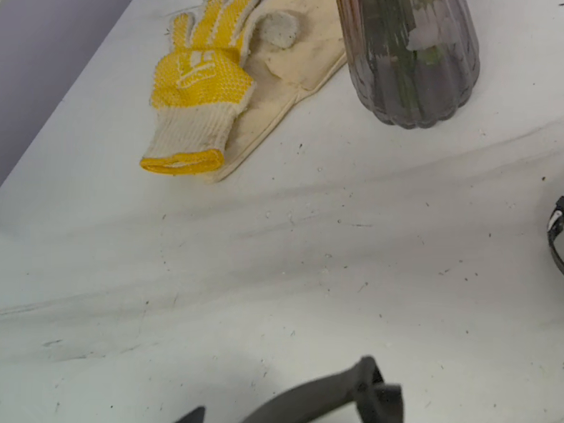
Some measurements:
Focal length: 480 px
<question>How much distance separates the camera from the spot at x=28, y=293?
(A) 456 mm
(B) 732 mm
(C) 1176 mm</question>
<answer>A</answer>
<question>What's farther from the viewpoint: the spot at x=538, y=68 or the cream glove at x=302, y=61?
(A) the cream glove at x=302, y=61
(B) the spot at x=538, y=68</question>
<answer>A</answer>
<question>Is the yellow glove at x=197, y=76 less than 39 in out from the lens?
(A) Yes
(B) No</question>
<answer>A</answer>
